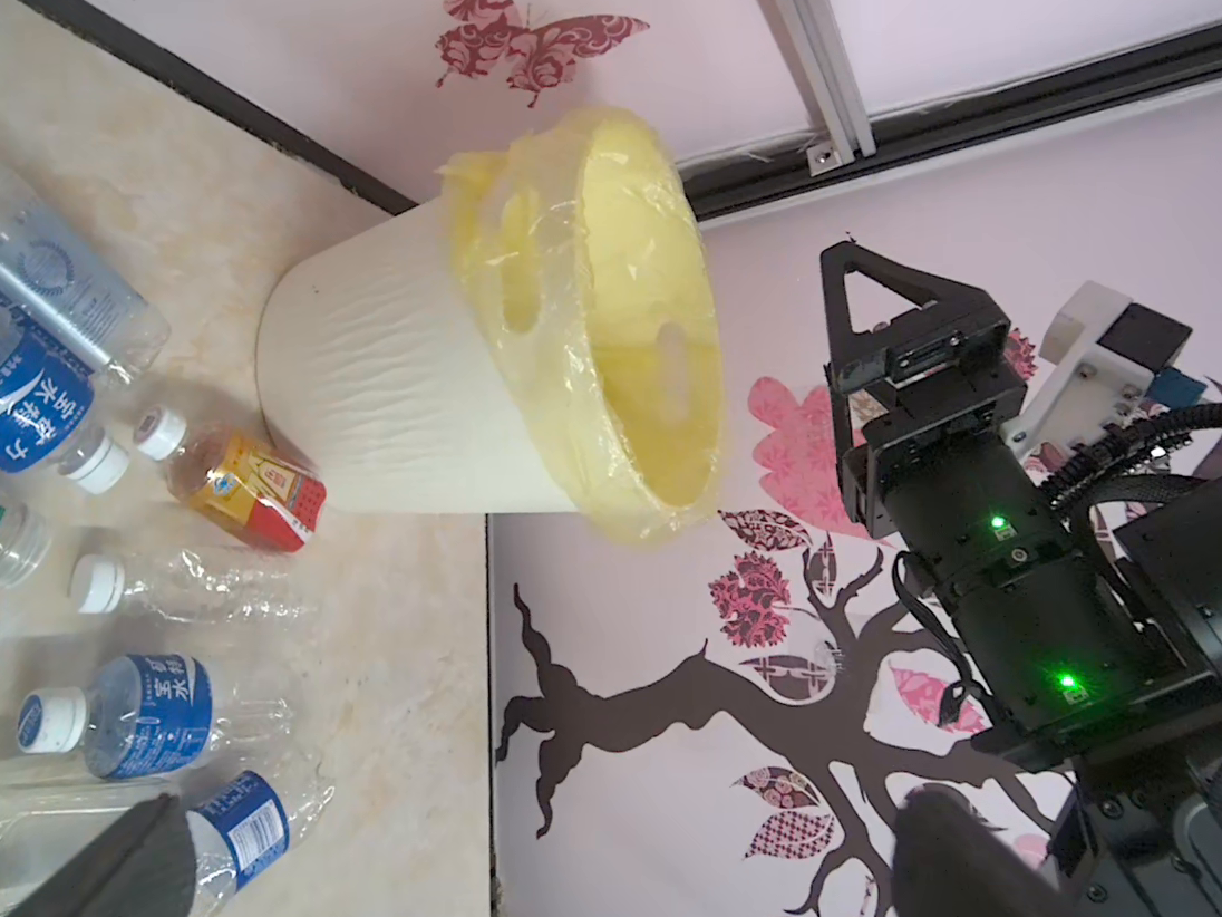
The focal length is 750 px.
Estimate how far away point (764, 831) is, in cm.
69.8
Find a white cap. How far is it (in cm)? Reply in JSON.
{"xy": [96, 579], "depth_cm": 43.6}
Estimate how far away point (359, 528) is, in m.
0.664
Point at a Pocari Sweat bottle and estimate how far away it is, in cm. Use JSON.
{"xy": [7, 240], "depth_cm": 39.5}
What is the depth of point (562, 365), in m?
0.421
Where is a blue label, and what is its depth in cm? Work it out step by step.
Location: (245, 812)
Edges: (227, 786), (270, 864)
Apparent span = sqrt((270 - 227)^2 + (864 - 786)^2) = 89 px
True span ≈ 5.4 cm
Distance from the camera = focal length * true span / apparent span = 750 * 5.4 / 89 = 45.5 cm
